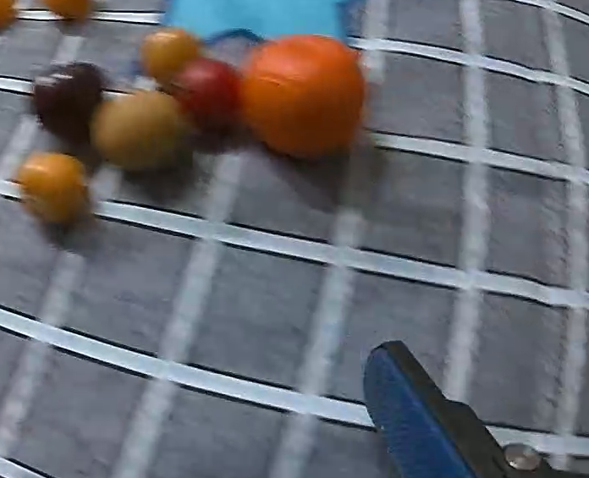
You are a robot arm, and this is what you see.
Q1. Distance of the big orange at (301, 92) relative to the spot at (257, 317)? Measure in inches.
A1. 2.5

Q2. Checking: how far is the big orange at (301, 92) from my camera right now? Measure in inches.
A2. 5.6

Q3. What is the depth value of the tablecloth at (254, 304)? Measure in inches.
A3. 5.7

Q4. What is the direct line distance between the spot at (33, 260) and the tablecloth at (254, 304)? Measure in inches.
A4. 2.8

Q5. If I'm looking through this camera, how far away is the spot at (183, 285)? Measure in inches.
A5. 5.8

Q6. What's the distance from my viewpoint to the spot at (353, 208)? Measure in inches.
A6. 6.2

